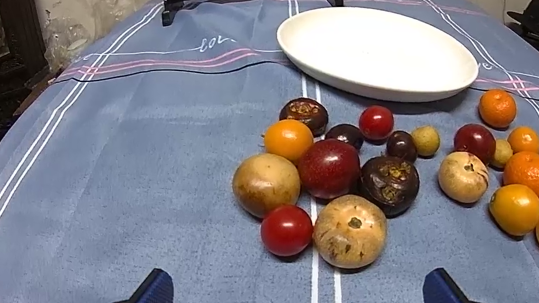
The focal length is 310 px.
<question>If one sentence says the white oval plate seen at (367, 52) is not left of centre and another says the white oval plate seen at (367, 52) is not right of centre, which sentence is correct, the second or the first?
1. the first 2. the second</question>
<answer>1. the first</answer>
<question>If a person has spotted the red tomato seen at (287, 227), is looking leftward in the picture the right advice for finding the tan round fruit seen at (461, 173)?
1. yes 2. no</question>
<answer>2. no</answer>
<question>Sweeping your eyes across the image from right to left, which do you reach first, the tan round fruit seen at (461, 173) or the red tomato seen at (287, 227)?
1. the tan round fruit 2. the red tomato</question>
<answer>1. the tan round fruit</answer>
